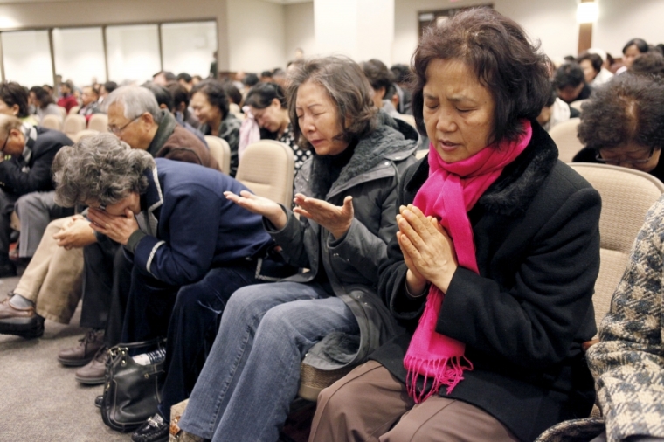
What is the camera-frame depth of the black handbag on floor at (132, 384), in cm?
194.6
